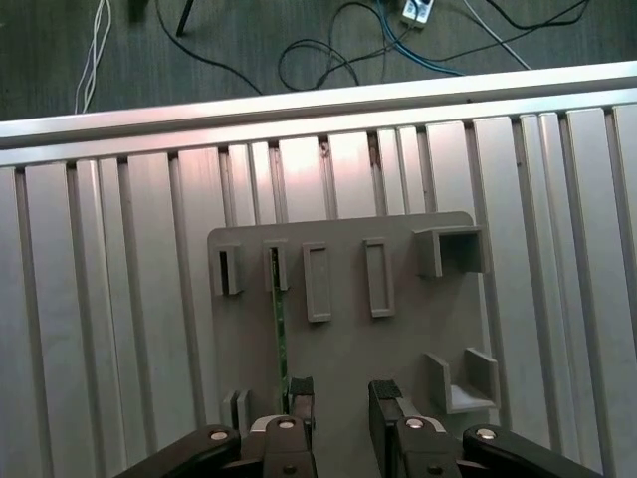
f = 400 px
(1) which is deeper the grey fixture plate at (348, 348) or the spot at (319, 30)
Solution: spot at (319, 30)
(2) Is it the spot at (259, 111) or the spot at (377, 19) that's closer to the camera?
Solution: spot at (259, 111)
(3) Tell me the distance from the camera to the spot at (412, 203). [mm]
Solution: 315
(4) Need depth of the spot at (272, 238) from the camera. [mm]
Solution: 301
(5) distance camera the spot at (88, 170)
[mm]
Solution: 307
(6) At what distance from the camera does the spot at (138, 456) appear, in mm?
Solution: 301
